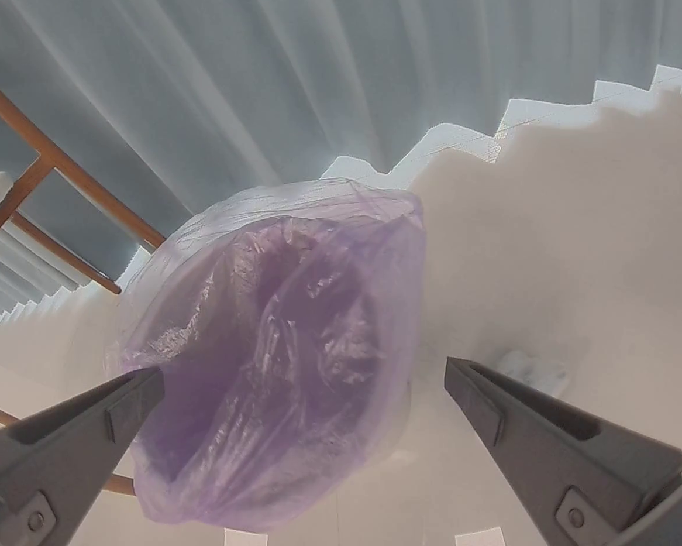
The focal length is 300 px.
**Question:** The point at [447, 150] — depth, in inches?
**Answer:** ~21.6 in

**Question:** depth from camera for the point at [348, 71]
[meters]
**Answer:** ~0.382 m

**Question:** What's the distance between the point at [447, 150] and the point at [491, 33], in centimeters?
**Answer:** ~23.1 cm

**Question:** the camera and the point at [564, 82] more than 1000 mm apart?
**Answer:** no

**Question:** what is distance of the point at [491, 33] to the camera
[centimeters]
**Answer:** ~36.3 cm

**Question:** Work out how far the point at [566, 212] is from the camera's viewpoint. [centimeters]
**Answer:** ~40.2 cm

